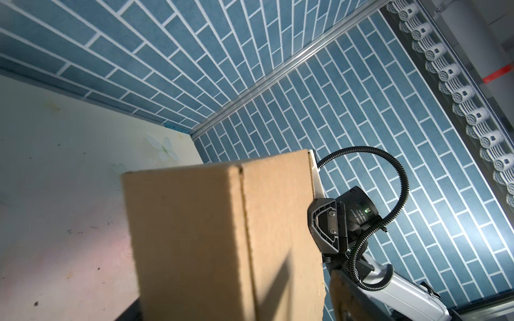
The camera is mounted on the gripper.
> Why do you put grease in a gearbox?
It cuts friction and wear between the gear teeth.
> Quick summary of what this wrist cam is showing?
A brown cardboard box is close to the camera over a pale, marked surface, with blue brick-pattern tiling behind and a robot arm with a black ribbed cable on the right.
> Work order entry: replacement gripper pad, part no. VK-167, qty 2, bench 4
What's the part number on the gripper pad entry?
VK-167
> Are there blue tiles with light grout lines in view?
Yes, there are.
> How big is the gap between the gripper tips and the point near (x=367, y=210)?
27.9 cm
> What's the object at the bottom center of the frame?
It's a plain brown cardboard box.
